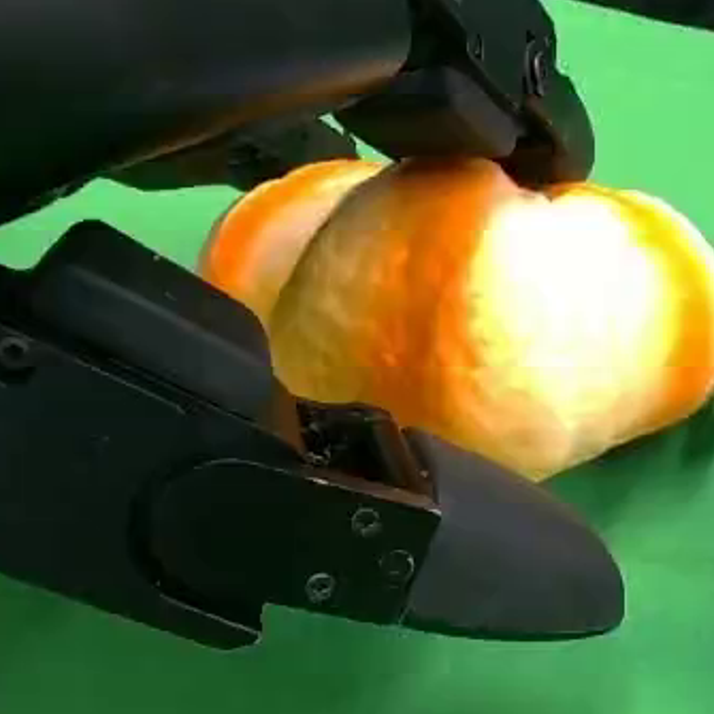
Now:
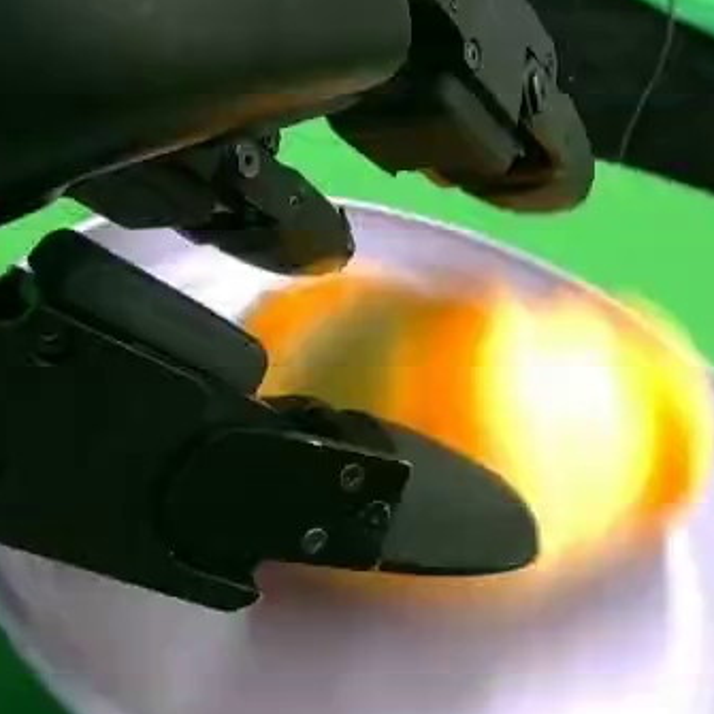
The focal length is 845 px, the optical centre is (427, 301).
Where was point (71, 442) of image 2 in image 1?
on the gripper
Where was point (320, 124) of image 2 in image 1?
out of view
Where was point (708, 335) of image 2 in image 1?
out of view
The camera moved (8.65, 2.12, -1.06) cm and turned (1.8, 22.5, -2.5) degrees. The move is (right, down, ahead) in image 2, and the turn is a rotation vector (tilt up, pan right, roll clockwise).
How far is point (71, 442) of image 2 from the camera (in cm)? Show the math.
Match in image 1: it moves with the camera, so can't triangulate
Estimated depth ~ 8.4 cm
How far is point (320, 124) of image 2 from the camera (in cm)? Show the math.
Match in image 1: out of view, so can't triangulate
Estimated depth ~ 38.9 cm
